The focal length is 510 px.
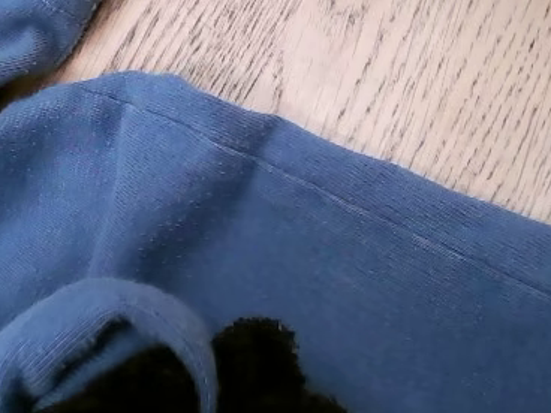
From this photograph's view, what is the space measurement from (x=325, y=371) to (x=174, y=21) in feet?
0.295

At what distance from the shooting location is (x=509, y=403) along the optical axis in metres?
0.107

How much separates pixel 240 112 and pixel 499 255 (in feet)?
0.186

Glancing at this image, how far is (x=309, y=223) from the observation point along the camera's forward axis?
0.376 ft

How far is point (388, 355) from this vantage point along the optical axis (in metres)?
0.112

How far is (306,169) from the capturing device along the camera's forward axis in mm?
114

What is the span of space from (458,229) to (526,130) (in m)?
0.024

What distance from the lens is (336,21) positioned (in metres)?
0.119

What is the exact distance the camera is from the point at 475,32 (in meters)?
0.115

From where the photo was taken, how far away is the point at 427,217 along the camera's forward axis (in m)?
0.111

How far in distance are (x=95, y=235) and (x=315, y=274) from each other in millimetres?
51

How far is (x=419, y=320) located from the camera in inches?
4.35

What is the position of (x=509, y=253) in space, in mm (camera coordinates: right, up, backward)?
(43, -9, -108)

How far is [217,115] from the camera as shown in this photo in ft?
0.356

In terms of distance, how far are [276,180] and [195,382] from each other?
1.82 inches

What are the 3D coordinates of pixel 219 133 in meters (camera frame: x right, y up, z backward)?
(-0.012, 0.016, -0.109)

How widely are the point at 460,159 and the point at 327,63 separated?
0.034m

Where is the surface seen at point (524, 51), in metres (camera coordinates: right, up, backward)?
(0.049, 0.031, -0.113)
